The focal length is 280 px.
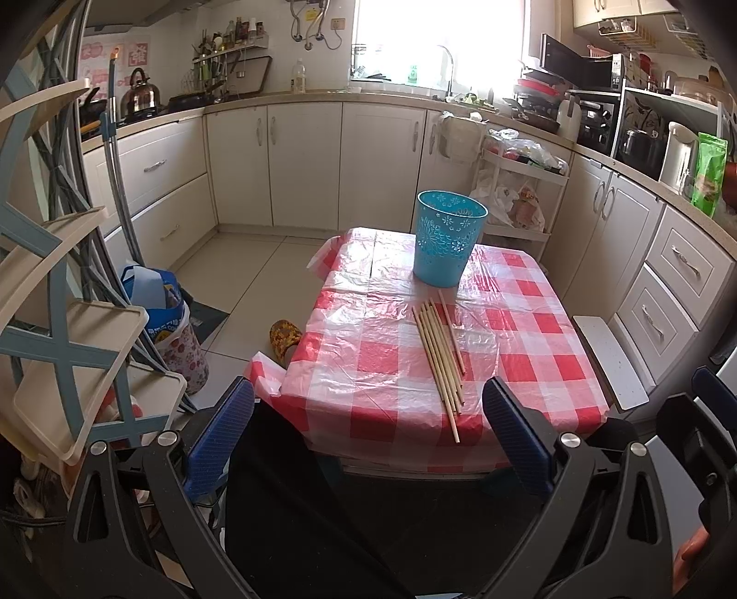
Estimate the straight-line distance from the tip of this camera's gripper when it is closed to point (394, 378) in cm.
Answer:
24.7

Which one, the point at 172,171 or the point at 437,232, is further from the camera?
the point at 172,171

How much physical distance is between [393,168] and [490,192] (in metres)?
0.464

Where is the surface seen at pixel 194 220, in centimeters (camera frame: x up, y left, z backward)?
(41.4, 90.5, -125.7)

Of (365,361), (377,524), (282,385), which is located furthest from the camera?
(377,524)

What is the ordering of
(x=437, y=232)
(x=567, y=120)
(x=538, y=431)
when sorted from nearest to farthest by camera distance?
(x=538, y=431)
(x=437, y=232)
(x=567, y=120)

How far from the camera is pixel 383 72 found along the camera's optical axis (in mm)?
1335

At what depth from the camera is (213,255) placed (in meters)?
1.344

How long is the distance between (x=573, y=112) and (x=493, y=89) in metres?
0.498

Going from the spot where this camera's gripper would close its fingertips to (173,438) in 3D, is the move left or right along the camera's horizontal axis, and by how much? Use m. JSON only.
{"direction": "left", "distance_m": 0.058}

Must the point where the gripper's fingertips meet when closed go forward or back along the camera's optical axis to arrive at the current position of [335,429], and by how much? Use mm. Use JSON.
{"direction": "forward", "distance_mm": 198}

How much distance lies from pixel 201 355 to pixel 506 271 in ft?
2.906

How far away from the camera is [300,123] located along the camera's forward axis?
3.619 ft

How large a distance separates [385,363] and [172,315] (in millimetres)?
553

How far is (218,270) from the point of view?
1.245 meters

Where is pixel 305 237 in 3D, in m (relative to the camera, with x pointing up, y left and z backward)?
(0.338, 0.334, -1.508)

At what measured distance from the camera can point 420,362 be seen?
39.1 cm

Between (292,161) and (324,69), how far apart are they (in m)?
0.739

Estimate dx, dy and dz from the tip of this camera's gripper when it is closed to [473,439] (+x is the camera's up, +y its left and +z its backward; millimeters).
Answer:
(-141, -135, -179)

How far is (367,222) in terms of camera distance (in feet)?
4.602

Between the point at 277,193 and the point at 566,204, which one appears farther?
the point at 277,193

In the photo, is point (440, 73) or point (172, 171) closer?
point (172, 171)

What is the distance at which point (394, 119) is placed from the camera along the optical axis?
1.054 metres

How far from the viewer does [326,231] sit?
1460mm

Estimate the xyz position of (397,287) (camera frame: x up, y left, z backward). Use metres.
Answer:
(0.023, -0.058, -0.528)

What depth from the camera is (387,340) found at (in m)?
0.420

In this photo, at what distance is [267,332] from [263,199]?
78.0 centimetres
